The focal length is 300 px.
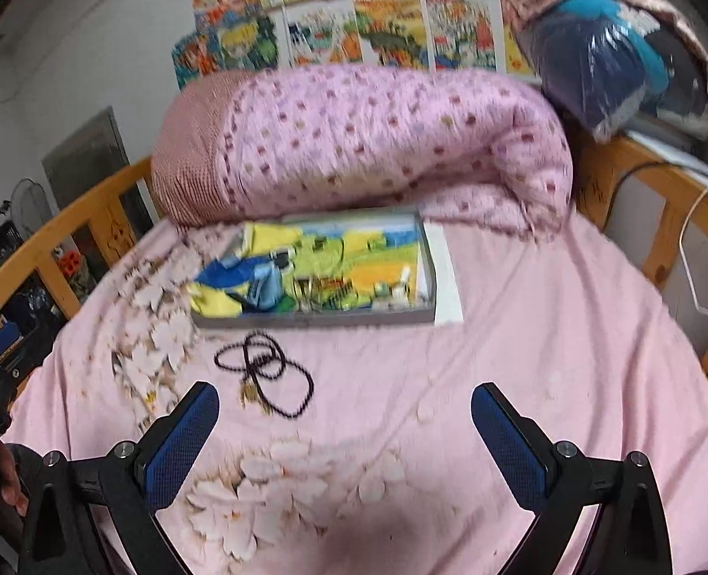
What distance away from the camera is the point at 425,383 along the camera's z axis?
11.98 inches

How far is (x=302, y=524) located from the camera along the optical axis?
201 mm

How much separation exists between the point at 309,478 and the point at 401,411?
0.111 metres

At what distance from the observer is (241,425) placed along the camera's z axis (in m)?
0.290

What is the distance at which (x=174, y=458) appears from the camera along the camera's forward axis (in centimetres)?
6.5

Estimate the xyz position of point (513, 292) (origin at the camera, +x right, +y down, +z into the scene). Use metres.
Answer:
(0.217, 0.006, 0.373)

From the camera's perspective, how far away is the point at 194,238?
656 millimetres

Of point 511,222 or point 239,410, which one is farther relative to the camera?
point 511,222

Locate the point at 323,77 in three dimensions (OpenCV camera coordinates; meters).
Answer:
(-0.064, -0.466, 0.551)

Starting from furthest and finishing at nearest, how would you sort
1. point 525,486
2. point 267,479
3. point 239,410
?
point 239,410
point 267,479
point 525,486

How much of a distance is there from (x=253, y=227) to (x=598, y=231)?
26.10 inches

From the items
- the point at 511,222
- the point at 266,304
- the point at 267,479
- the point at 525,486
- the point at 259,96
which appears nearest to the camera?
the point at 525,486

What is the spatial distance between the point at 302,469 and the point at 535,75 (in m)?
1.487

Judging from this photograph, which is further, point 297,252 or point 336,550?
point 297,252

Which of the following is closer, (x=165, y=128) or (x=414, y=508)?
(x=414, y=508)

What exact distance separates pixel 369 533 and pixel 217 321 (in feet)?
1.085

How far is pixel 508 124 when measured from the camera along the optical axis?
394mm

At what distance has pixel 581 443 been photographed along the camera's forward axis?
199mm

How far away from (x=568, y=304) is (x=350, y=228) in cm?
39.4

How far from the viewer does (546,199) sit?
0.420 metres

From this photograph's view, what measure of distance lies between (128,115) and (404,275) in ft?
5.255

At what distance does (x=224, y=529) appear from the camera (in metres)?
0.191

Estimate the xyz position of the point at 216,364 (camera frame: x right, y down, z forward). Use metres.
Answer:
(-0.177, 0.098, 0.353)
